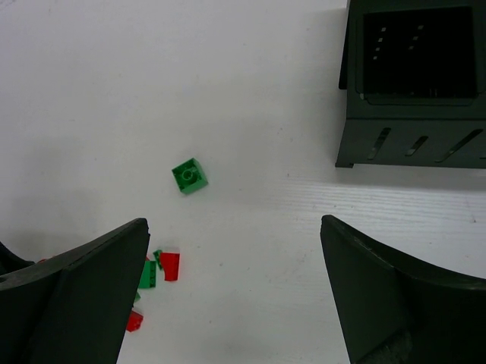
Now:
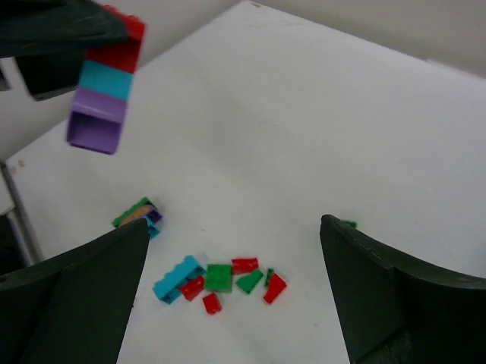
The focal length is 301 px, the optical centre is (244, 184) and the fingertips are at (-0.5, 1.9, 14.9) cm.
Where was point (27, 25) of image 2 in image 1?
out of view
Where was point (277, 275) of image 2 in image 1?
[166, 252]
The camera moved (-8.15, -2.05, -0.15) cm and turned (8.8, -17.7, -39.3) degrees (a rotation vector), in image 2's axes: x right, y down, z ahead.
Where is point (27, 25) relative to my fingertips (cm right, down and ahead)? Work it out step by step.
In image 1: out of view, so can't triangulate
Estimated depth: about 16.4 cm
Right of the camera: about -12.0 cm
Down from the camera: about -8.8 cm
Offset = (right, down, depth) - fingertips = (-12.0, -8.8, 16.4) - (-0.5, 1.9, 14.9) = (-11.5, -10.7, 1.5) cm
Between the fingers? no
